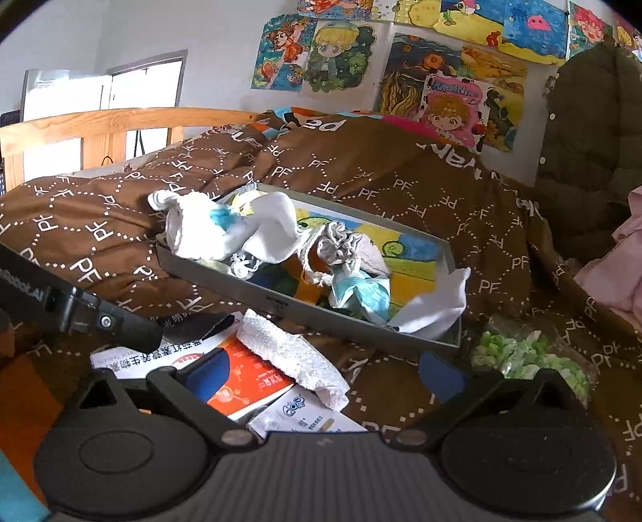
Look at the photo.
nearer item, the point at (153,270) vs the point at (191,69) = The point at (153,270).
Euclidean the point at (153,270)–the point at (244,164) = 14 inches.
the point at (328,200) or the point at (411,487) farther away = The point at (328,200).
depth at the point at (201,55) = 43 inches.
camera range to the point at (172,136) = 25 inches.
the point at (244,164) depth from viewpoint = 23 inches.
